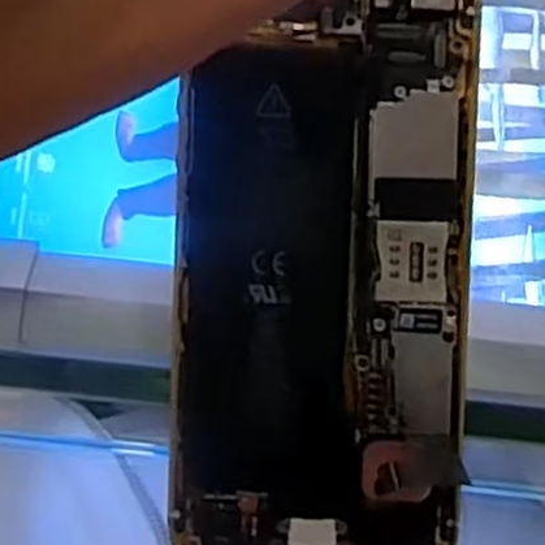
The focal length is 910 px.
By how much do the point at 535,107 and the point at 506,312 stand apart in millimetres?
69

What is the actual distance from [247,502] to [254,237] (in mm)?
54

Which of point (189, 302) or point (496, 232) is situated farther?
point (496, 232)

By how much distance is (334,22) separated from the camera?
0.178m

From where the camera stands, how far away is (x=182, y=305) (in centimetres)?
18.3

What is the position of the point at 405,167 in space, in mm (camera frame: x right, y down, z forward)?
(26, -21, 181)

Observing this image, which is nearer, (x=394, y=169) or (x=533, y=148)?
(x=394, y=169)

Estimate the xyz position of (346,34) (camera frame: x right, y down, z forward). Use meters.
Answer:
(0.015, -0.048, 0.179)

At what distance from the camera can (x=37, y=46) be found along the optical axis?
0.097 m

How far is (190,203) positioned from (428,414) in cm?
6.4

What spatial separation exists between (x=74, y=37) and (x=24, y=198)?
0.690 ft

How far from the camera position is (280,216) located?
0.597ft

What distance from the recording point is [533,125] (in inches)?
11.93

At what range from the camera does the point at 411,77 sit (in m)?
0.179

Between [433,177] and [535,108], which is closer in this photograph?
[433,177]

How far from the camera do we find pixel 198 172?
0.588 feet

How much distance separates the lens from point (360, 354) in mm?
184

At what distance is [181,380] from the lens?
0.184 meters

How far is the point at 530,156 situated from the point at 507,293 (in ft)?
0.152

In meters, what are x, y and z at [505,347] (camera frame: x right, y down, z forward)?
(0.075, 0.024, 0.297)

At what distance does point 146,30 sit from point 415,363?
10.2 centimetres
